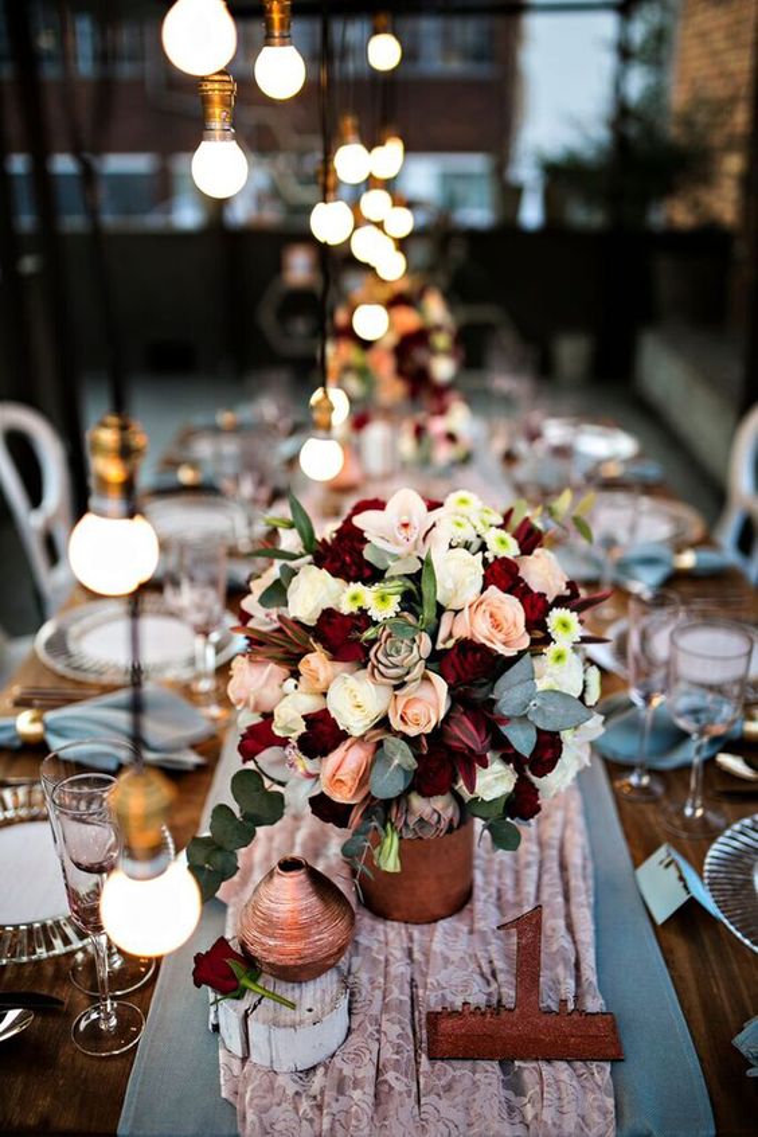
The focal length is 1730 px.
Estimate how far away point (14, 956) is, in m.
1.434
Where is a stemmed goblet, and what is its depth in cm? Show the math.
Location: (83, 901)
Edge pixels: (78, 774), (108, 1054)
Apparent size = sqrt((108 - 78)^2 + (1054 - 774)^2) = 282 px
Physical size ≈ 22.1 cm
Depth = focal length * physical size / apparent size = 1730 * 22.1 / 282 = 135.6 cm
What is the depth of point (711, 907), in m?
1.475
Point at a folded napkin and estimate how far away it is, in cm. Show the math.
Location: (659, 741)
Edge pixels: (605, 729), (717, 753)
Apparent size = sqrt((717 - 605)^2 + (753 - 729)^2) = 115 px
Physical size ≈ 11.8 cm
Depth = focal length * physical size / apparent size = 1730 * 11.8 / 115 = 177.5 cm
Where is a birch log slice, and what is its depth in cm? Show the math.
Location: (288, 1026)
Edge pixels: (223, 1039), (348, 1007)
Apparent size = sqrt((348 - 223)^2 + (1039 - 1007)^2) = 129 px
Physical size ≈ 9.8 cm
Depth = focal length * physical size / apparent size = 1730 * 9.8 / 129 = 131.4 cm
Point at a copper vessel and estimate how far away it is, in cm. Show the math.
Location: (296, 922)
Edge pixels: (296, 856), (296, 981)
Apparent size = 981 - 856 = 125 px
Physical size ≈ 9.6 cm
Depth = focal length * physical size / apparent size = 1730 * 9.6 / 125 = 132.9 cm
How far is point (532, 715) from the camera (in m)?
1.377
